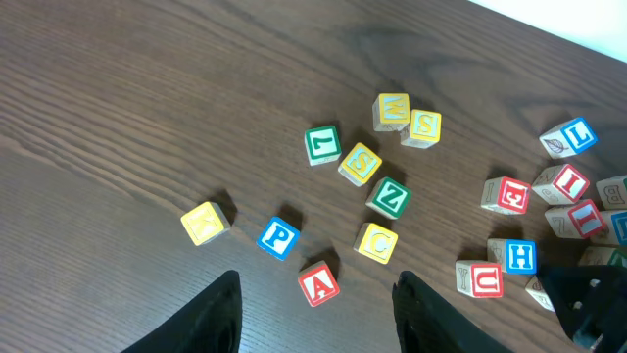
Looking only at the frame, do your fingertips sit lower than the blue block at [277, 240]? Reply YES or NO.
YES
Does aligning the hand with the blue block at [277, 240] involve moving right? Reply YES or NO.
NO
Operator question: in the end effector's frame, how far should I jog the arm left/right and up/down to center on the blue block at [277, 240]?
0.034m left / 0.108m down
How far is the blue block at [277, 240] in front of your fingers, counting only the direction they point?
roughly 0.165m
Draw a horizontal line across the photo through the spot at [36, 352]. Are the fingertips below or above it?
above
